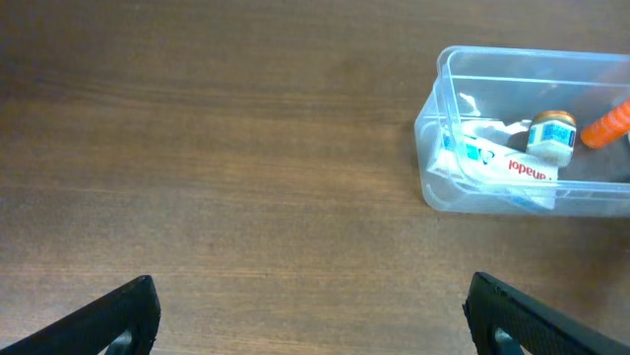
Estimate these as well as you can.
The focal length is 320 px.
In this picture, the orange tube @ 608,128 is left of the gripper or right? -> Right
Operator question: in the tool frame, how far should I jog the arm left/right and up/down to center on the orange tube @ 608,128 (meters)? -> Right 0.311 meters, down 0.028 meters
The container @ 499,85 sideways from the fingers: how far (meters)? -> Right 0.184 meters
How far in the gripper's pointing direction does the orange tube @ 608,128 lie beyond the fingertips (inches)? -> Approximately 10.1 inches
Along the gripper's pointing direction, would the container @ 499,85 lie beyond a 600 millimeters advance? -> No
